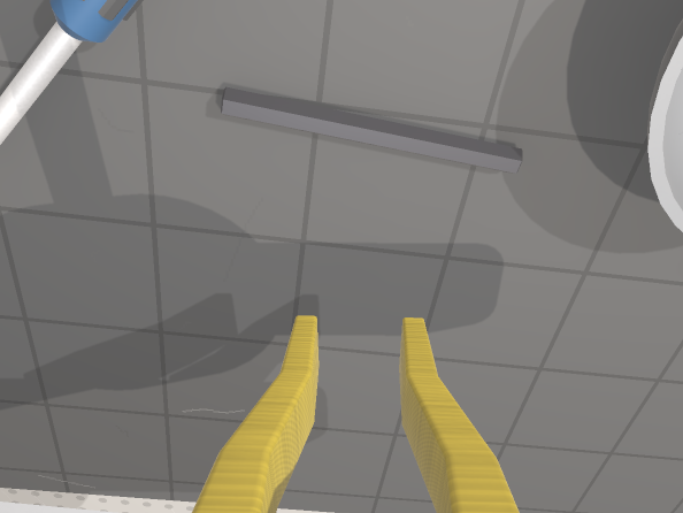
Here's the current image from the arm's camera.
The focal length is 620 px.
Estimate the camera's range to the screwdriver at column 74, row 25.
132 mm
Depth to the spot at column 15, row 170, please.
170 mm
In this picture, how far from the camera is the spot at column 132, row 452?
247 mm
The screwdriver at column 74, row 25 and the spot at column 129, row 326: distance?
103 mm
